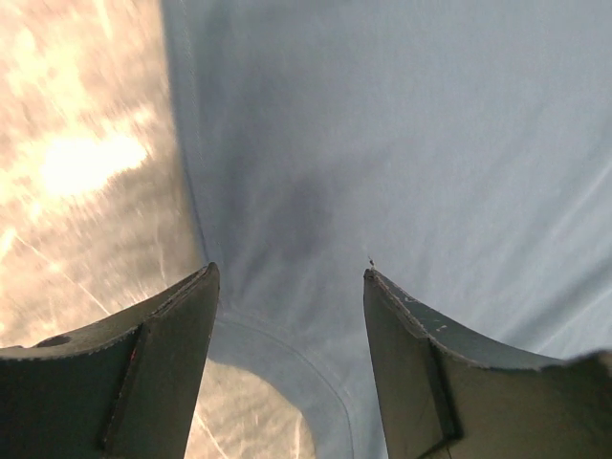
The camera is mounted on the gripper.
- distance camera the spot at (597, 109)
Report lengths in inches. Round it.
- ~10 in
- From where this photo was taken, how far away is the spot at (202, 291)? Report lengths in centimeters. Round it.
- ~13 cm
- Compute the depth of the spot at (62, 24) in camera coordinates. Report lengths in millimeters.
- ~144 mm
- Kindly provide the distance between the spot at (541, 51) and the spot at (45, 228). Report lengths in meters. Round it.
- ~0.28 m
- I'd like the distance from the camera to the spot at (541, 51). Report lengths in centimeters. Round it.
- ~22 cm
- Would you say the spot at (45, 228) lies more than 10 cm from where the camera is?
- yes
